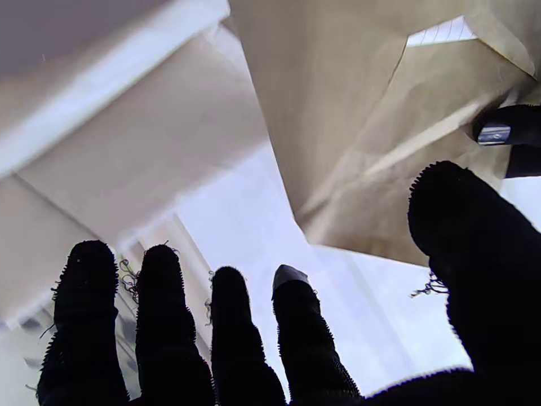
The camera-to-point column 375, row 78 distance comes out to 0.16 meters.
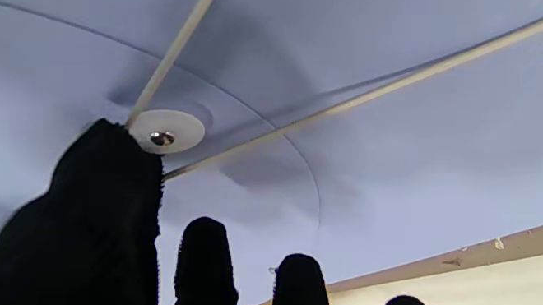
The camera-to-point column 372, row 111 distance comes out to 0.13 meters.
